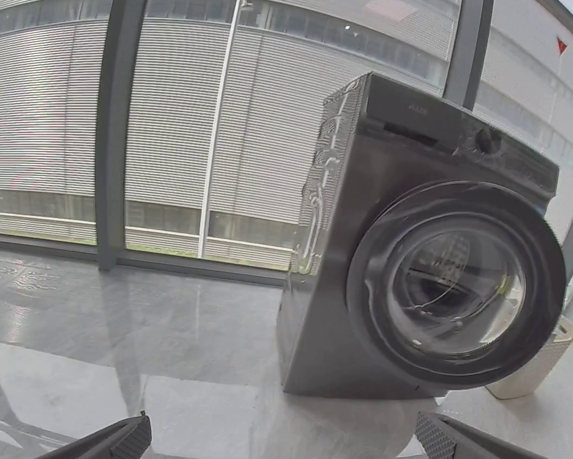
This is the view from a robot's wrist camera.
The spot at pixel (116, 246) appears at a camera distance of 123.5 centimeters.
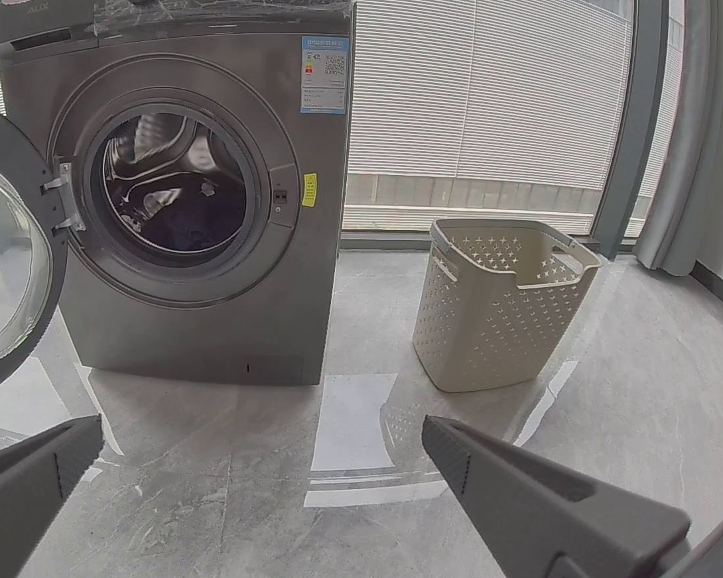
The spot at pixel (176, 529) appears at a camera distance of 47.2 centimeters.
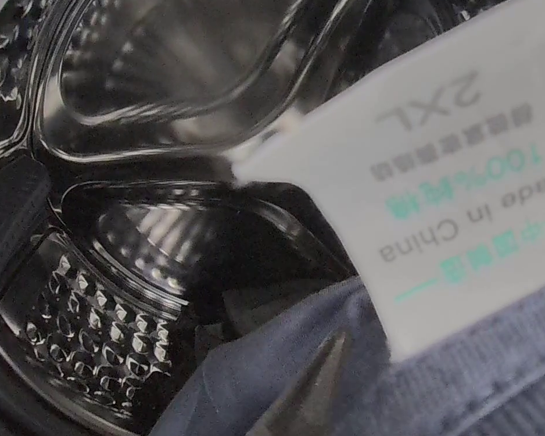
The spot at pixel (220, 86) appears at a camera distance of 26.7 centimeters.
